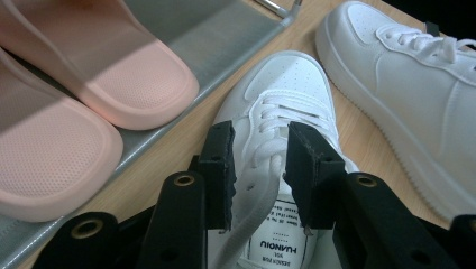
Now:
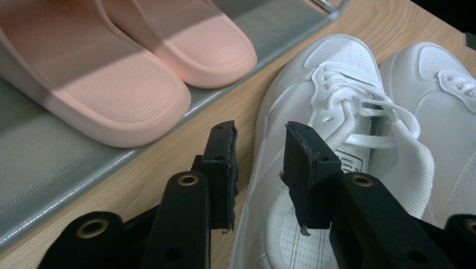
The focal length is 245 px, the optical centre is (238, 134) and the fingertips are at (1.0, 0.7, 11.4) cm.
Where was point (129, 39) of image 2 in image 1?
[46, 87]
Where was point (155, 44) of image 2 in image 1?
[78, 87]
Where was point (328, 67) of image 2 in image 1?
[267, 99]
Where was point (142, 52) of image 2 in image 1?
[60, 100]
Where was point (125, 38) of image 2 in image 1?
[40, 87]
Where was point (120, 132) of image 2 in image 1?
[35, 207]
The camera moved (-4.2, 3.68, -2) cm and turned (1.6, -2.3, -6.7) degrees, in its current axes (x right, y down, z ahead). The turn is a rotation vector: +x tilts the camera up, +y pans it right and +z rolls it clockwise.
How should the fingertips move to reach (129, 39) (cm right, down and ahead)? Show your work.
Same point in image 1: (46, 87)
Lens distortion: small
Corrected for the turn = (46, 87) rotated by (-1.6, 2.3, 6.7) degrees = (69, 75)
Shift in x = 69 − 129 = -60 px
Pixels from centre = 69 − 238 = -169 px
Depth = (focal length × move right − pixels from centre × move ahead) / shift = (245 × (-4.2) − (-169) × (-2)) / (-60) = (-1029 − 338) / (-60) = -1367 / (-60) = 22.8 cm
Right of the camera ≈ -10.2 cm
Down from the camera ≈ -9.0 cm
Offset = (right, down, depth) − fingertips = (-10.2, -9.0, 22.8) − (1.0, 0.7, 11.4) = (-11.2, -9.7, 11.4) cm
Is that point where the fingertips would close? no
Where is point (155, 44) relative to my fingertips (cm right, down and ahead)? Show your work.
Same point in image 1: (78, 87)
Lens distortion: small
Corrected for the turn = (78, 87) rotated by (-1.6, 2.3, 6.7) degrees = (98, 78)
Shift in x = 98 − 155 = -57 px
Pixels from centre = 98 − 238 = -140 px
Depth = (focal length × move right − pixels from centre × move ahead) / shift = (245 × (-4.2) − (-140) × (-2)) / (-57) = (-1029 − 280) / (-57) = -1309 / (-57) = 23.0 cm
Right of the camera ≈ -7.8 cm
Down from the camera ≈ -8.6 cm
Offset = (right, down, depth) − fingertips = (-7.8, -8.6, 23.0) − (1.0, 0.7, 11.4) = (-8.8, -9.3, 11.6) cm
Is that point where the fingertips would close? no
